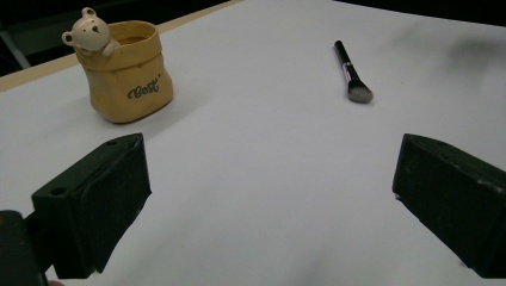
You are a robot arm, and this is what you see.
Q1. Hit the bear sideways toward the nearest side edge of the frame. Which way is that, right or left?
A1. Left.

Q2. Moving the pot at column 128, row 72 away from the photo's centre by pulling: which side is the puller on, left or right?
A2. Left.

